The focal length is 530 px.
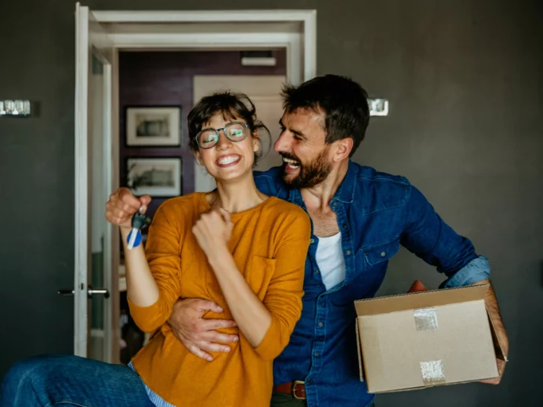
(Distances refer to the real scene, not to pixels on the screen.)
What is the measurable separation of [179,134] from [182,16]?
233 centimetres

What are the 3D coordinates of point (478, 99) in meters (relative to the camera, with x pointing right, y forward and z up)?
(1.11, 2.86, 0.56)

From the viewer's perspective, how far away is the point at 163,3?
281cm

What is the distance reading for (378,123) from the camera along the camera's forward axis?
9.34ft

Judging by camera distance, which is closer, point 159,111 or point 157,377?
point 157,377

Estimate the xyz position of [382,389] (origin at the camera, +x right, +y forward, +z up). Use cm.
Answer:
(28, 133, -46)

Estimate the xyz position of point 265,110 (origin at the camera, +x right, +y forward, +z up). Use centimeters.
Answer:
(-5, 450, 79)

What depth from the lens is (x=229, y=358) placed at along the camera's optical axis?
1.28 meters

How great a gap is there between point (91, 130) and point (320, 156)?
1.08m

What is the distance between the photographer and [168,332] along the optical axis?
135 cm

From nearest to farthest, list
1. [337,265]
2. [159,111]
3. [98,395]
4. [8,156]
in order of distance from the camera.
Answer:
1. [98,395]
2. [337,265]
3. [8,156]
4. [159,111]

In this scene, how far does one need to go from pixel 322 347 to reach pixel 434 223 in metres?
0.58

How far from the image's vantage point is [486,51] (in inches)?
113

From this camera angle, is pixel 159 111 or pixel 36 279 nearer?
pixel 36 279

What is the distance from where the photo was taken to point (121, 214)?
114cm

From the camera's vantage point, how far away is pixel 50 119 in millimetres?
2847

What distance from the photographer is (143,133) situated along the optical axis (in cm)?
507

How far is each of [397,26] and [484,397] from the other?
2.04 metres

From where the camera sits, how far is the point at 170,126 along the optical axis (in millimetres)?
5043

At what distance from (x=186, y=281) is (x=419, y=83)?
1.97m

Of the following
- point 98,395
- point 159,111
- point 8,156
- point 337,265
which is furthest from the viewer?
point 159,111

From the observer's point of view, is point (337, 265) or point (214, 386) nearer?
point (214, 386)

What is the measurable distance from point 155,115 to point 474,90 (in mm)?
3094
